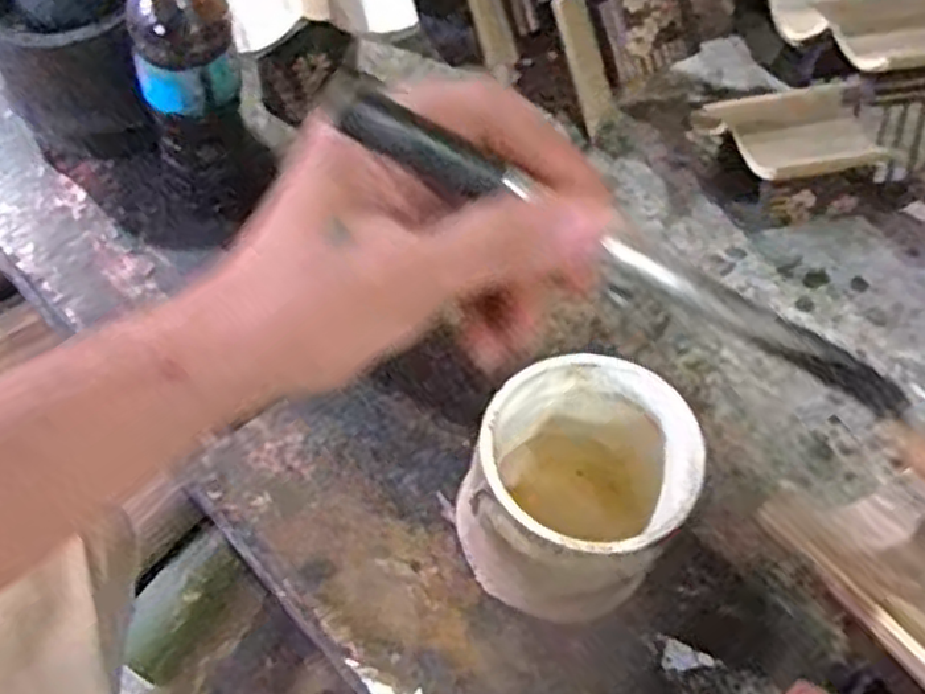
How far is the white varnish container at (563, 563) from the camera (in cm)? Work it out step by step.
Edge pixels: (574, 353), (574, 623)
Physical size across the line of sight: about 13.3 cm
Size in pixels = 623 - 353 = 270 px
Focal length: about 930 px
Distance = focal length * physical size / size in pixels = 930 * 13.3 / 270 = 45.8 cm
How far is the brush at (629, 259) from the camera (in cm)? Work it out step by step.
Edge pixels: (322, 89), (900, 419)
Physical size across the line of sight: about 20.6 cm
Size in pixels = sqrt((900 - 322)^2 + (419 - 89)^2) = 666 px
Distance = focal length * physical size / size in pixels = 930 * 20.6 / 666 = 28.8 cm
